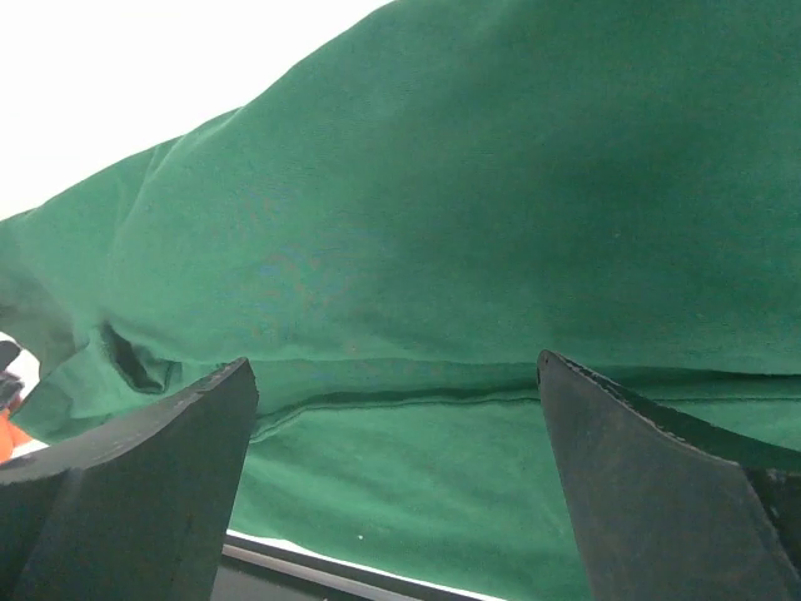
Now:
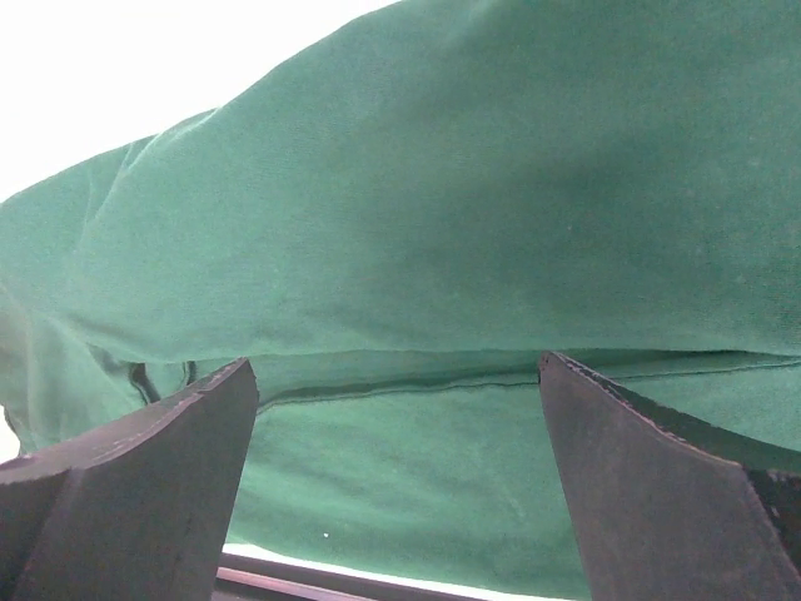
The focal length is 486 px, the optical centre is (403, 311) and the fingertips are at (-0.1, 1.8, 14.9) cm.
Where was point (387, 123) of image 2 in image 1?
[412, 124]
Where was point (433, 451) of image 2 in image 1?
[468, 463]
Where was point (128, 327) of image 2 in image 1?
[163, 328]
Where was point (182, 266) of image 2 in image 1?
[211, 269]
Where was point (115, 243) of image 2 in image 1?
[147, 246]
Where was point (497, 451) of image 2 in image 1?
[535, 467]
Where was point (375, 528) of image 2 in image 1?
[411, 534]
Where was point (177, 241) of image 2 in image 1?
[205, 244]
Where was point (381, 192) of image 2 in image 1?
[408, 196]
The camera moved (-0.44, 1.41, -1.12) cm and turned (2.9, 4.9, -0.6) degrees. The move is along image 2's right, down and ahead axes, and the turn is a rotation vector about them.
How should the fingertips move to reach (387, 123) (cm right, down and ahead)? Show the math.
In image 1: (412, 124)
Lens distortion: small
Without the rotation = (412, 124) rotated by (-2.9, -4.9, 0.6) degrees = (372, 151)
Disparity in y = 151 - 123 = 28 px
Pixels from centre = 151 - 311 = -160 px
Depth = (focal length · move down - pixels from centre · move ahead) / disparity = (486 · 1.41 - (-160) · (-1.12)) / 28 = (685.26 - 179.2) / 28 = 506.06 / 28 = 18.1 cm
Right of the camera = (x - centre x) · depth / focal length = (387 - 403) · 18.1 / 486 = -0.6 cm
Down from the camera = (y - centre y) · depth / focal length = (123 - 311) · 18.1 / 486 = -7.0 cm
From the fingertips = (right, down, depth) - fingertips = (-0.6, -7.0, 18.1) - (-0.1, 1.8, 14.9) = (-0.5, -8.8, 3.2) cm
Between the fingers? no
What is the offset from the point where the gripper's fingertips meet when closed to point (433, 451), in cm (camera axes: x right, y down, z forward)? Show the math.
In image 1: (468, 463)
Lens distortion: small
Without the rotation = (468, 463) rotated by (-2.9, -4.9, 0.6) degrees = (425, 490)
Disparity in y = 490 - 451 = 39 px
Pixels from centre = 490 - 311 = 179 px
Depth = (focal length · move down - pixels from centre · move ahead) / disparity = (486 · 1.41 - 179 · (-1.12)) / 39 = (685.26 - (-200.48)) / 39 = 885.74 / 39 = 22.7 cm
Right of the camera = (x - centre x) · depth / focal length = (433 - 403) · 22.7 / 486 = 1.4 cm
Down from the camera = (y - centre y) · depth / focal length = (451 - 311) · 22.7 / 486 = 6.5 cm
From the fingertips = (right, down, depth) - fingertips = (1.4, 6.5, 22.7) - (-0.1, 1.8, 14.9) = (1.5, 4.7, 7.8) cm
Between the fingers? no
